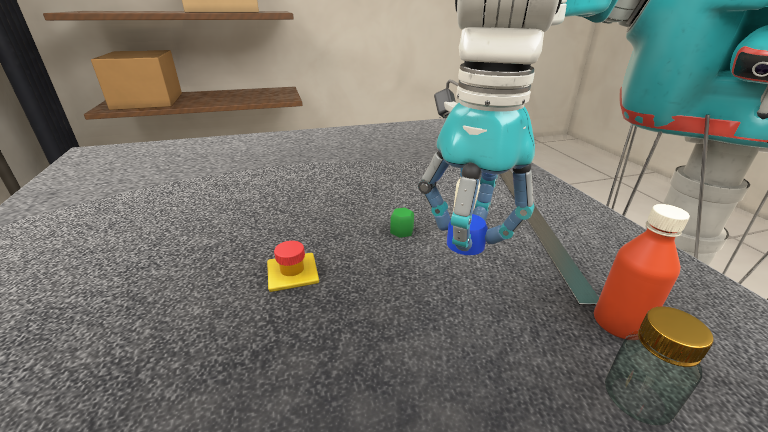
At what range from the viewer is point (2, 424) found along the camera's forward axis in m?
0.323

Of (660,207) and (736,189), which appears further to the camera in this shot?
(736,189)

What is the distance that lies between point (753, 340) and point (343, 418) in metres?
0.459

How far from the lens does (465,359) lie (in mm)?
386

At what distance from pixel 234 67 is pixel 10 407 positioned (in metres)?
2.495

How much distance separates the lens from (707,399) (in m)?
0.349

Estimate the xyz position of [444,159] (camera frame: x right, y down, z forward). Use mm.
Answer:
(53, -49, 320)

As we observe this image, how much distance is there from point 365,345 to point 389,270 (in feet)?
0.435

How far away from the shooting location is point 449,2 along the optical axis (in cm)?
263.5

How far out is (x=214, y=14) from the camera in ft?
5.971

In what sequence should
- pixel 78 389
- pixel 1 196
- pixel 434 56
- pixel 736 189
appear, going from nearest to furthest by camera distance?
pixel 78 389 → pixel 736 189 → pixel 1 196 → pixel 434 56

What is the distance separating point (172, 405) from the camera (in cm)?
34.0

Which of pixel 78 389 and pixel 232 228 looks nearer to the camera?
pixel 78 389

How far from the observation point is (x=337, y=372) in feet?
1.217

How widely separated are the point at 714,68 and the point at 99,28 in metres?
2.830

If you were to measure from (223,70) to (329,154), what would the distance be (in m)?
1.972

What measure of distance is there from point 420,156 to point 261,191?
38.4 centimetres

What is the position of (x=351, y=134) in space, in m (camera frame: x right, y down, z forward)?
(-0.092, -0.230, 1.036)

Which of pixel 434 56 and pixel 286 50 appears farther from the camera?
pixel 434 56

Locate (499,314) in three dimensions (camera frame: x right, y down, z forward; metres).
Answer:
(0.139, 0.119, 0.442)

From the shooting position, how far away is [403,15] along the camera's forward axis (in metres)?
2.589

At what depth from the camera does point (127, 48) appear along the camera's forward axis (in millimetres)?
2230

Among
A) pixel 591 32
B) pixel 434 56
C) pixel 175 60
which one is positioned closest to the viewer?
pixel 175 60
